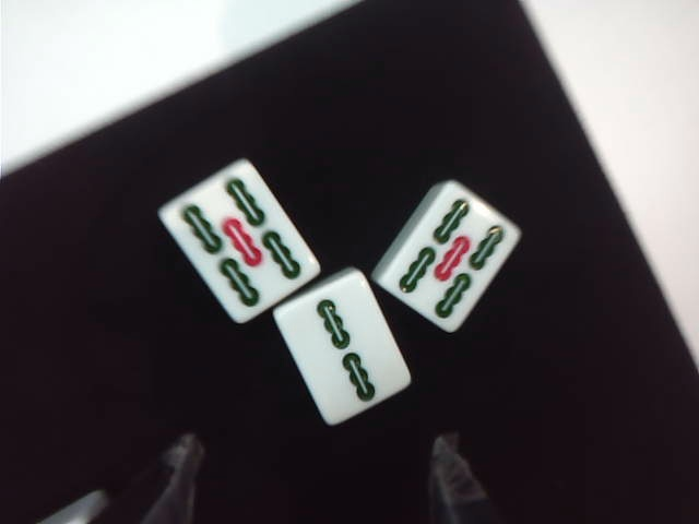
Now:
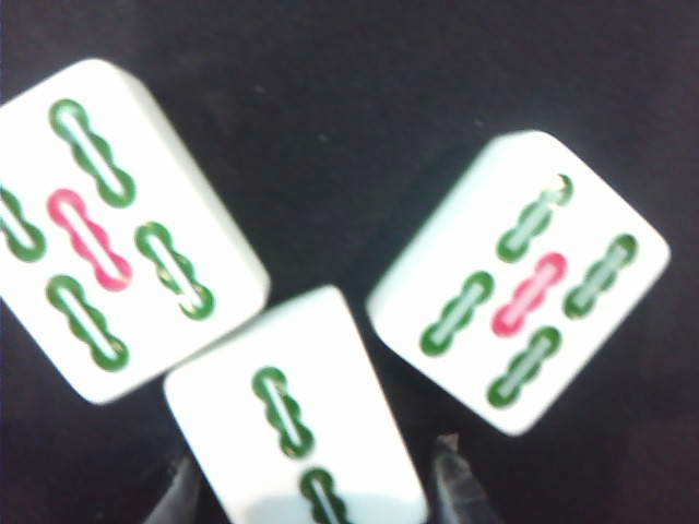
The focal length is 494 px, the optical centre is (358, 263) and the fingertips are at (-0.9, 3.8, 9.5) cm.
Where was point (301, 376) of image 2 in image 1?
[342, 304]
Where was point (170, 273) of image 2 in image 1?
[279, 256]
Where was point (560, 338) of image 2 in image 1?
[470, 280]
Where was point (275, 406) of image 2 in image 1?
[329, 320]
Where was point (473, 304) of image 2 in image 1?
[425, 264]
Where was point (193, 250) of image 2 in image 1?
[290, 244]
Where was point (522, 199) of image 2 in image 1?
[444, 211]
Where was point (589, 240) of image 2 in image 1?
[479, 230]
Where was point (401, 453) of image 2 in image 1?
[393, 344]
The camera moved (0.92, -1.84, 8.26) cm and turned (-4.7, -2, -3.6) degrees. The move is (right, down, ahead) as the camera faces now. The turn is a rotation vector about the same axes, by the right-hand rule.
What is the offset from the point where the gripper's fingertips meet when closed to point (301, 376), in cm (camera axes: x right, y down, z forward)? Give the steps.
In image 1: (342, 304)
Lens distortion: small
With the camera's turn undone = (342, 304) rotated by (4.7, 2, 3.6) degrees = (358, 263)
Disparity in y = 263 - 376 = -113 px
Pixels from centre = 263 - 263 = 0 px
Depth = (focal length * move down - pixels from centre * move ahead) / disparity = (494 * (-1.84) - 0 * 8.26) / (-113) = (-908.96 - 0) / (-113) = -908.96 / (-113) = 8.0 cm
Right of the camera = (x - centre x) * depth / focal length = (301 - 358) * 8.0 / 494 = -0.9 cm
Down from the camera = (y - centre y) * depth / focal length = (376 - 263) * 8.0 / 494 = 1.8 cm
From the fingertips = (right, down, depth) - fingertips = (-0.9, 1.8, 8.0) - (-0.9, 3.8, 9.5) = (0.0, -2.0, -1.5) cm
Between the fingers? no
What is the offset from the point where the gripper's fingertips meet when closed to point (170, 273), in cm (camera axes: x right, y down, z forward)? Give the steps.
In image 1: (279, 256)
Lens distortion: small
With the camera's turn undone = (279, 256) rotated by (4.7, 2, 3.6) degrees = (298, 211)
Disparity in x = 298 - 170 = 128 px
Pixels from centre = 298 - 358 = -60 px
Depth = (focal length * move right - pixels from centre * move ahead) / disparity = (494 * 0.92 - (-60) * 8.26) / 128 = (454.48 - (-495.6)) / 128 = 950.08 / 128 = 7.4 cm
Right of the camera = (x - centre x) * depth / focal length = (170 - 358) * 7.4 / 494 = -2.8 cm
Down from the camera = (y - centre y) * depth / focal length = (273 - 263) * 7.4 / 494 = 0.1 cm
From the fingertips = (right, down, depth) - fingertips = (-2.8, 0.1, 7.4) - (-0.9, 3.8, 9.5) = (-1.9, -3.7, -2.1) cm
Between the fingers? no
